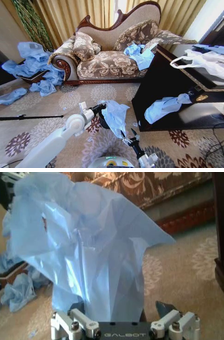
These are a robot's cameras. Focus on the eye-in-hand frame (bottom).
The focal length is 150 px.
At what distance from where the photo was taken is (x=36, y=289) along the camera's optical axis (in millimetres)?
1373

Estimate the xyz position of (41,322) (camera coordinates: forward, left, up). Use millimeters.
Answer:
(953, 453, -320)

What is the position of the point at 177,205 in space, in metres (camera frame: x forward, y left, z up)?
(0.900, -0.398, 0.227)

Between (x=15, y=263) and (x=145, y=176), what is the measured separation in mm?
1381

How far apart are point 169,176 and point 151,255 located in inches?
15.28

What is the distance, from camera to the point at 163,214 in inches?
36.77

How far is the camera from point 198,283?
676 millimetres

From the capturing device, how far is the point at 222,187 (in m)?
0.507

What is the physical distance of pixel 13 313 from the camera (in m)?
1.193

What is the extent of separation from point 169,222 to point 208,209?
22.4 cm

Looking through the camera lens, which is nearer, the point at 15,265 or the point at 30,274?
the point at 30,274

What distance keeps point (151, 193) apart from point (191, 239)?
0.360 meters

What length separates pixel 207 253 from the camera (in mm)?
793

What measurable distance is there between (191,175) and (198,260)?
0.333m

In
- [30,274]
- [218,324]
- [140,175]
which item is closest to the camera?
[218,324]

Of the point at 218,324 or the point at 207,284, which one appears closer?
the point at 218,324

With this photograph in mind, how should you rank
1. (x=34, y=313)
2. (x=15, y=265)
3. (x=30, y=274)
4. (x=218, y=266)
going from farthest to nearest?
(x=15, y=265) → (x=30, y=274) → (x=34, y=313) → (x=218, y=266)

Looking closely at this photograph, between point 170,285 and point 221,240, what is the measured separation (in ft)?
0.856

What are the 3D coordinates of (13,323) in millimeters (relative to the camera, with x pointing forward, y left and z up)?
(1085, 719, -368)

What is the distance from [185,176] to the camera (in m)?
0.768

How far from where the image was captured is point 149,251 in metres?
1.056

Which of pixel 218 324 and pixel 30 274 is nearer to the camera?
pixel 218 324

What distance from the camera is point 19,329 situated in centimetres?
99.2
